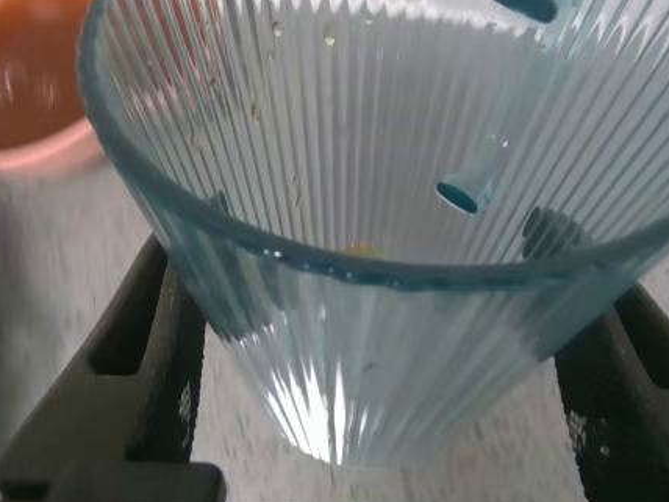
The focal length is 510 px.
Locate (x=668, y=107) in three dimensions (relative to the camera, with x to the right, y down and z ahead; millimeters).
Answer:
(57, -25, 86)

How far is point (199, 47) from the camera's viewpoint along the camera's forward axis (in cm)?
10.4

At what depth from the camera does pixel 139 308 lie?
0.090 metres

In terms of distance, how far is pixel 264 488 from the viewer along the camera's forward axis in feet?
0.885

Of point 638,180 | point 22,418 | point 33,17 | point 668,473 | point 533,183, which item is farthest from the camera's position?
point 33,17

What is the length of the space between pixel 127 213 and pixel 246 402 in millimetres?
131

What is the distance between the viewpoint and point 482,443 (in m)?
0.281

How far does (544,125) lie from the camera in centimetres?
11.6

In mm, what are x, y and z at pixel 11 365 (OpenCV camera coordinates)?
(-178, 63, 277)

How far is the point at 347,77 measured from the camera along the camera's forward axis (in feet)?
0.430

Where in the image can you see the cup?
[413, 194]

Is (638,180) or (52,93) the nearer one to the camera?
(638,180)

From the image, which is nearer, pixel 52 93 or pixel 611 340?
pixel 611 340

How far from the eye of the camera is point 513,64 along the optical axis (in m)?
0.118

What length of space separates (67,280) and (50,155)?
8.3 cm

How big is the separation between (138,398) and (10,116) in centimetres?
28.3

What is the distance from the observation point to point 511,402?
28.7cm

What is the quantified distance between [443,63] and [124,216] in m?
0.232
